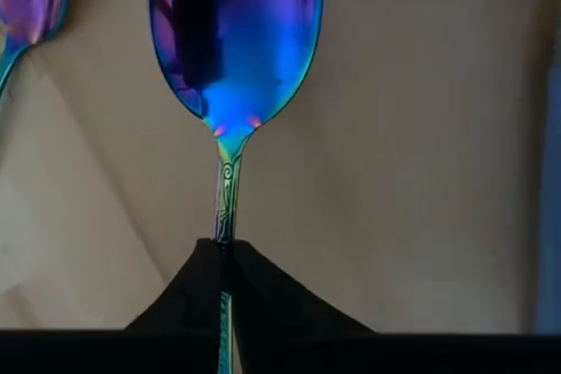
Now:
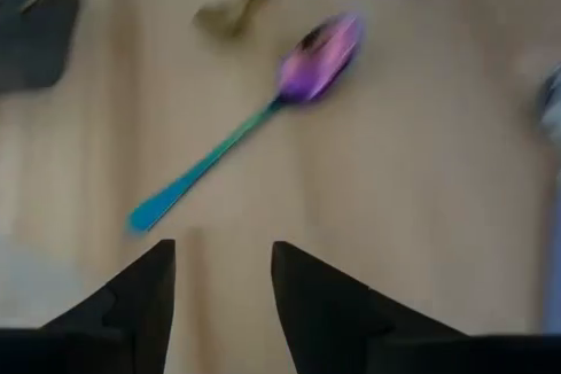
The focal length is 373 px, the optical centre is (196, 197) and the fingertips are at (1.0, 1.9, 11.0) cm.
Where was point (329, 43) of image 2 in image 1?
out of view
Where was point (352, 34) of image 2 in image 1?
out of view
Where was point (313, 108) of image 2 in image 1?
[61, 35]
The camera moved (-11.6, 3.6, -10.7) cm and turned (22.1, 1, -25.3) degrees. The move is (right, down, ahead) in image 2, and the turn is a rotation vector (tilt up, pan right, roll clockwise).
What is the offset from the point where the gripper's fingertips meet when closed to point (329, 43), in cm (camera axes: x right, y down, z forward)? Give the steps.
Match in image 1: out of view, so can't triangulate
Depth ≈ 23.6 cm
Right of the camera ≈ 8.5 cm
Down from the camera ≈ -9.9 cm
From the fingertips = (right, down, depth) − fingertips = (8.5, -9.9, 23.6) − (1.0, 1.9, 11.0) = (7.5, -11.8, 12.6) cm
If I closed now, would that point be between the fingertips? no
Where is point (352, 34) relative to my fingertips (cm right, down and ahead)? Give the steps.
Match in image 1: out of view, so can't triangulate
Depth ≈ 24.1 cm
Right of the camera = (x − centre x) × depth / focal length = (352 − 196) × 24.1 / 373 = 10.1 cm
Down from the camera = (y − centre y) × depth / focal length = (34 − 197) × 24.1 / 373 = -10.5 cm
From the fingertips = (right, down, depth) − fingertips = (10.1, -10.5, 24.1) − (1.0, 1.9, 11.0) = (9.1, -12.4, 13.1) cm
If I closed now, would that point be between the fingertips? no
